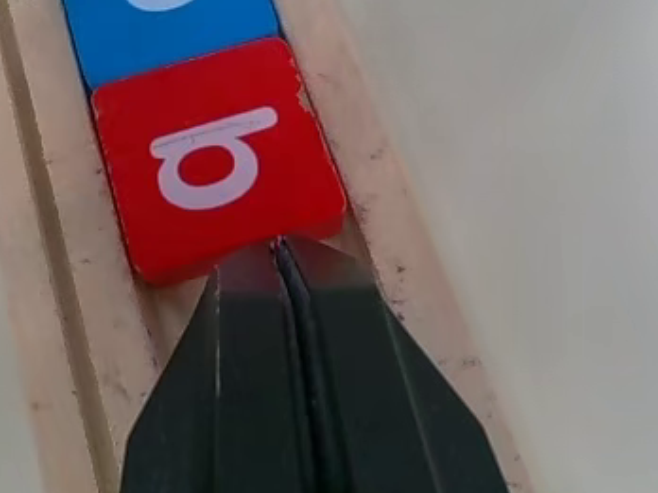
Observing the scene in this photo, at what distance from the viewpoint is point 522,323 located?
112mm

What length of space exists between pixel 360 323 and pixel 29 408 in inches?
2.08

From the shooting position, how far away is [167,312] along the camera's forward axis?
107 mm

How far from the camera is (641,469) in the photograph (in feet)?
0.360

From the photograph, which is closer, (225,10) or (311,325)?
(311,325)

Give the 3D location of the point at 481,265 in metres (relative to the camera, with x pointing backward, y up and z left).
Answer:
(-0.113, -0.003, -0.022)

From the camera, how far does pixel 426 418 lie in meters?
0.064

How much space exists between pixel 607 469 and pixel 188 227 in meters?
0.067

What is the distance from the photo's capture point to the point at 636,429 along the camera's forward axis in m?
0.111

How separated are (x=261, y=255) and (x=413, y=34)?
5.4cm

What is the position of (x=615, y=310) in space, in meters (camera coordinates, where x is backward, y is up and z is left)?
(-0.115, -0.009, -0.041)

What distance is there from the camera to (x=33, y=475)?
9.8 centimetres

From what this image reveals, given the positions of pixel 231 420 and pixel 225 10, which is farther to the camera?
pixel 225 10

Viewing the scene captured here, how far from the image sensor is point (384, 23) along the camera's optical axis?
123 millimetres

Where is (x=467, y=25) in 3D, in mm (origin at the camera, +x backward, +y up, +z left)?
(-126, 37, -23)

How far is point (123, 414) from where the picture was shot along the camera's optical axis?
10.0 cm

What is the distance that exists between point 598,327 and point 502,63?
0.146ft

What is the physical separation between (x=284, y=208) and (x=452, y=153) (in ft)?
0.092

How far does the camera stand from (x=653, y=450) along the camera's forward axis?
111 mm
